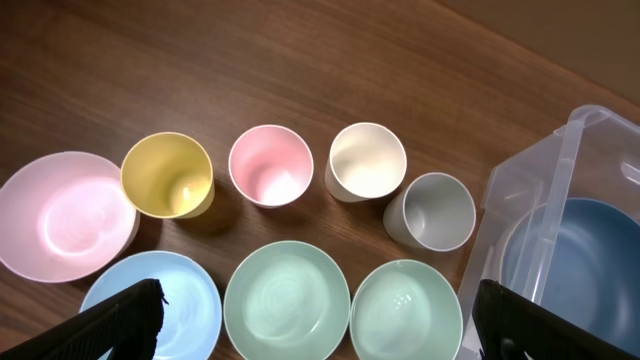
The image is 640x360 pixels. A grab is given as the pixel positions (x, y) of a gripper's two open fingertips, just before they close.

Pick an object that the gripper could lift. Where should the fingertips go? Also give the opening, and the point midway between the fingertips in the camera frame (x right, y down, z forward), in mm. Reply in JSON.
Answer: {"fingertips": [[412, 174], [442, 258]], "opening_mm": 90, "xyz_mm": [109, 35, 335]}

